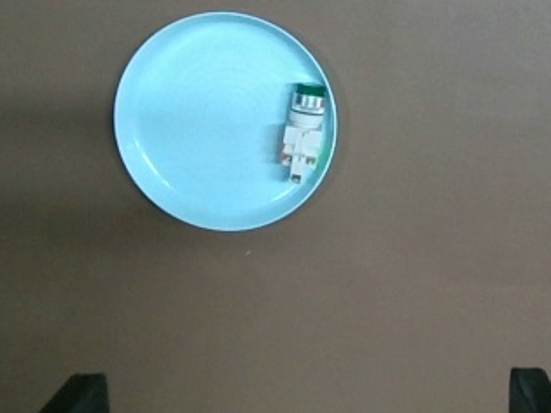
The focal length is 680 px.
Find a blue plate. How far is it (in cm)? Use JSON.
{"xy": [203, 95], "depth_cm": 57.2}
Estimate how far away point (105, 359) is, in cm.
62.0
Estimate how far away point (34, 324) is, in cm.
61.3
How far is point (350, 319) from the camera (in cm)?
61.4
